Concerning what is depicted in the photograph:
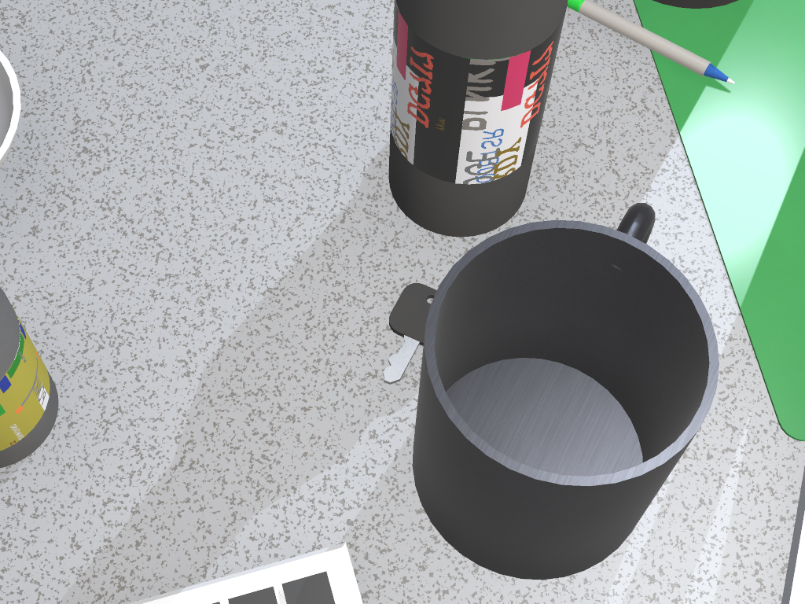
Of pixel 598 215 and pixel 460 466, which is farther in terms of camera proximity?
pixel 598 215

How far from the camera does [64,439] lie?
45.7 centimetres

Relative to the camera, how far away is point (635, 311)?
0.41 m

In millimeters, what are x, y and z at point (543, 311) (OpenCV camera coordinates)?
(52, 3, 439)

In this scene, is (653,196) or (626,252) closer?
(626,252)

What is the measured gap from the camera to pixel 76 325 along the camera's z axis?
0.48 m

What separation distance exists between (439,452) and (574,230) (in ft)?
0.28

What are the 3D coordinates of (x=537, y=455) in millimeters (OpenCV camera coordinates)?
(51, 58, 455)

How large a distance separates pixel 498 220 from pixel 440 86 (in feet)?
0.31

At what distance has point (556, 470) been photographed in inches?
17.83

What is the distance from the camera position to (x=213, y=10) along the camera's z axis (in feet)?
1.83

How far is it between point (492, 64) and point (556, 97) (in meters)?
0.14

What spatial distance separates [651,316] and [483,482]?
0.09 m

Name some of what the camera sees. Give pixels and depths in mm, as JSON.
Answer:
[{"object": "mug", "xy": [557, 392], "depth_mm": 468}]

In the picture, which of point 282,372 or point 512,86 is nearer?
point 512,86

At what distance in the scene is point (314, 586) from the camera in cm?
41.7

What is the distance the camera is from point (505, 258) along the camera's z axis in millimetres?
398

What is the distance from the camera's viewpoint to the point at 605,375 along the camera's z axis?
462 mm
